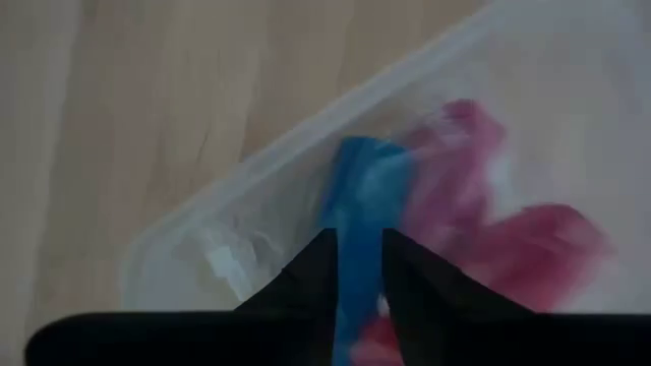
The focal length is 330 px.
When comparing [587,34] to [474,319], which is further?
[587,34]

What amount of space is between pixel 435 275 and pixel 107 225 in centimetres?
15.9

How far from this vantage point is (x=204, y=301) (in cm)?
17.5

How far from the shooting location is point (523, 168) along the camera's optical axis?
0.209 m

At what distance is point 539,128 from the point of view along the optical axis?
0.208 metres

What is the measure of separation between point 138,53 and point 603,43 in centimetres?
27.4

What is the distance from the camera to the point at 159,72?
0.522 feet

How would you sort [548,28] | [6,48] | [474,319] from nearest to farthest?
[474,319]
[6,48]
[548,28]

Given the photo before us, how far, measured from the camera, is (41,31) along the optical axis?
0.147 meters

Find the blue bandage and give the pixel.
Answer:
[358, 193]

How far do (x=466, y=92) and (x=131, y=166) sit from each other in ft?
0.613

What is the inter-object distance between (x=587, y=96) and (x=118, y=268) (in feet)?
0.969

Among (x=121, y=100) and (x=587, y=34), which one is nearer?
(x=121, y=100)

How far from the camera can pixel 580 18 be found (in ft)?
0.670

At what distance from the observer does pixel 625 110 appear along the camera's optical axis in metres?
0.220

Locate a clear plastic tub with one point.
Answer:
(204, 234)

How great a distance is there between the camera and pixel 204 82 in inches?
6.46

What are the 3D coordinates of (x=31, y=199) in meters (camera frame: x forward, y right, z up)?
(0.152, -0.138, -0.007)

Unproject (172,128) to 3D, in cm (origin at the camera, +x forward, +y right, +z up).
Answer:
(16.4, -7.8, 2.8)
